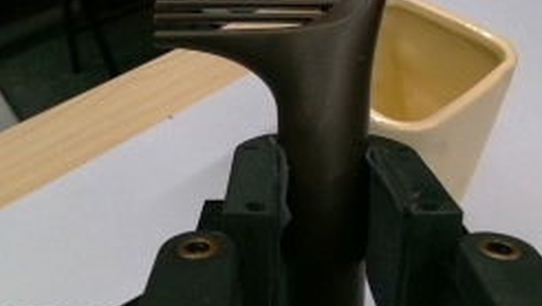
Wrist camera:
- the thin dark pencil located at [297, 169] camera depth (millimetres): Not found
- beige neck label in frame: 0
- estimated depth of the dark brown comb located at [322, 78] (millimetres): 95
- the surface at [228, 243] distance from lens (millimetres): 74
